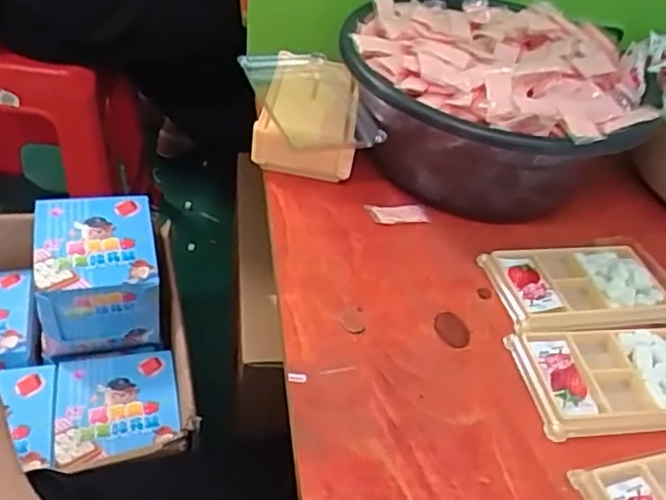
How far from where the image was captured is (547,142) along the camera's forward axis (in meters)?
0.447

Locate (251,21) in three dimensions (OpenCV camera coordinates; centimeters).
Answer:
(-8.4, -23.6, 66.9)

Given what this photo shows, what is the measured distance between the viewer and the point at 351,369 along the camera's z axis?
402mm

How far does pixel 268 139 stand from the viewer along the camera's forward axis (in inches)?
20.34

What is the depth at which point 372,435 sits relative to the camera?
368 millimetres

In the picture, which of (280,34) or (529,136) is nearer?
(529,136)

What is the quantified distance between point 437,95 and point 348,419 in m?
0.255

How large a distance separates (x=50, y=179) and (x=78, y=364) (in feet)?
2.425

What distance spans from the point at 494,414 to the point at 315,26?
417mm

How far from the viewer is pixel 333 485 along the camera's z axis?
1.119 ft

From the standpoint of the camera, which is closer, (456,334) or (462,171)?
(456,334)

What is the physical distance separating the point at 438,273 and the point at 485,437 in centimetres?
14.0

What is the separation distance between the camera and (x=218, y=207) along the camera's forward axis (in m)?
1.430

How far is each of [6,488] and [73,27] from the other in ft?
2.900

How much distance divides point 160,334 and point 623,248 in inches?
24.18

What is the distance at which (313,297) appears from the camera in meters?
0.437

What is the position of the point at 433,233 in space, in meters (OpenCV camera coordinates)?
(0.080, -0.013, 0.509)

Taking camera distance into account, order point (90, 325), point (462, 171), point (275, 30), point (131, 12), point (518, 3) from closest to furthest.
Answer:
1. point (462, 171)
2. point (518, 3)
3. point (275, 30)
4. point (90, 325)
5. point (131, 12)

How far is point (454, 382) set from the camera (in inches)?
15.84

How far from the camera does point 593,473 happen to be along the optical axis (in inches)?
14.04

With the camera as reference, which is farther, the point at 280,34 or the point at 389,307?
the point at 280,34

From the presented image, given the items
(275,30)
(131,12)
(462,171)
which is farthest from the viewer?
(131,12)

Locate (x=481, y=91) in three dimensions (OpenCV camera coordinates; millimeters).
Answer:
(112, -119, 485)
